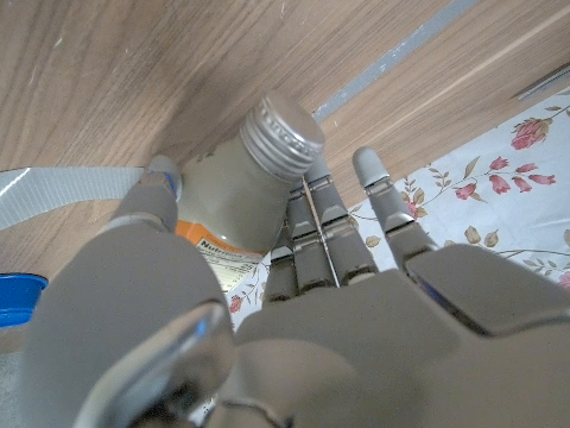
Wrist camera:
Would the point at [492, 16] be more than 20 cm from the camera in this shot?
yes
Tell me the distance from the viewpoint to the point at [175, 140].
23.2 cm
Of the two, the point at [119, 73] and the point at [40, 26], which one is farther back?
the point at [119, 73]
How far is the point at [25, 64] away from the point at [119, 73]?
5.0 cm
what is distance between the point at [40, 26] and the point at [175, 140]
11.0 cm
